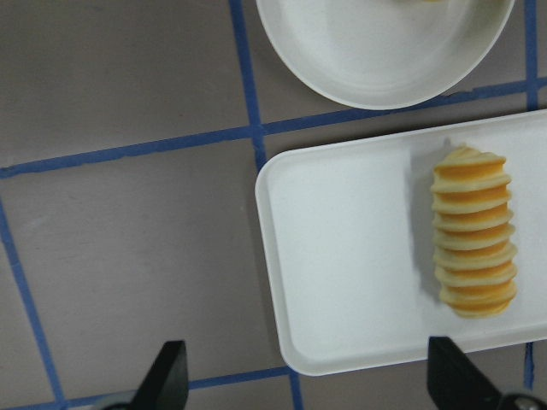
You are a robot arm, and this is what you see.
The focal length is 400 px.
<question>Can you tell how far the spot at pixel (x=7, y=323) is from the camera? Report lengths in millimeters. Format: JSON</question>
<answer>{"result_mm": 382}</answer>
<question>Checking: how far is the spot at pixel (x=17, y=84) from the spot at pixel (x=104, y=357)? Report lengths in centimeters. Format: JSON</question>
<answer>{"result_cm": 26.4}</answer>
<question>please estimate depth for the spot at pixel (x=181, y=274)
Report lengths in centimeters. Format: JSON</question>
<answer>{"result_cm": 37.4}</answer>
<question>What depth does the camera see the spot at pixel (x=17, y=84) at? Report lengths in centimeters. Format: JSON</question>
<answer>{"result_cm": 32.8}</answer>
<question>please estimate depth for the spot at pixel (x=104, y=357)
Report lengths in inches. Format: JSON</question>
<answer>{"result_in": 15.5}</answer>
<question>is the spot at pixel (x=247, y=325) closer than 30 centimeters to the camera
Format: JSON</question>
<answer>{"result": false}</answer>
